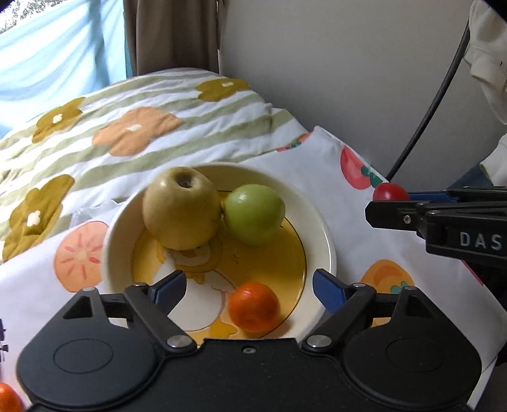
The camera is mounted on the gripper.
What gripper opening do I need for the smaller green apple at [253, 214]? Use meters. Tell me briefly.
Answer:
Around 0.053 m across.
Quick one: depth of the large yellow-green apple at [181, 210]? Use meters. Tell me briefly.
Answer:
It's roughly 0.180 m from the lens.
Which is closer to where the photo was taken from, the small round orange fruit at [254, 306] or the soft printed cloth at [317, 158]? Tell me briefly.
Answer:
The small round orange fruit is nearer the lens.
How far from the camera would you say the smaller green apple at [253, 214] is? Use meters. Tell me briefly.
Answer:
Approximately 0.194 m.
